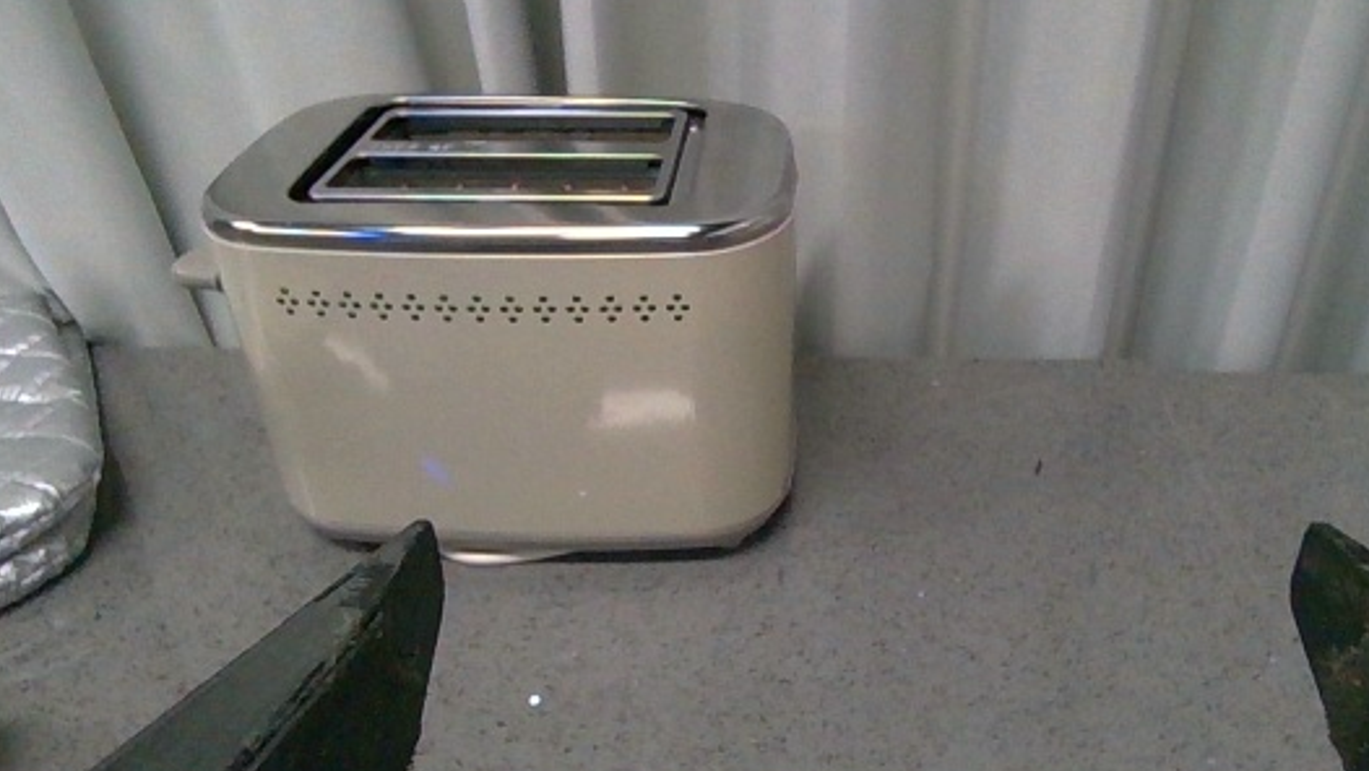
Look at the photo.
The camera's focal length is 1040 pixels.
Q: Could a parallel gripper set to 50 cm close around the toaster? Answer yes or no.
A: yes
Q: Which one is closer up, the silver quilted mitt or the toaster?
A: the toaster
